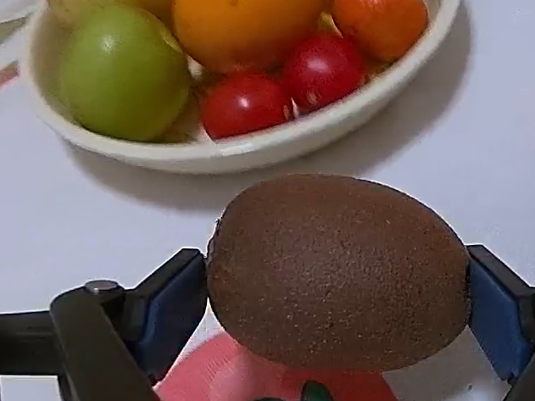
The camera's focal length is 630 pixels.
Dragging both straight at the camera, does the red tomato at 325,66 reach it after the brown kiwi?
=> yes
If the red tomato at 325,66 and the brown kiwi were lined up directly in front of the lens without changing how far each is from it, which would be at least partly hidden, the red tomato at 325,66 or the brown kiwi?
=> the red tomato
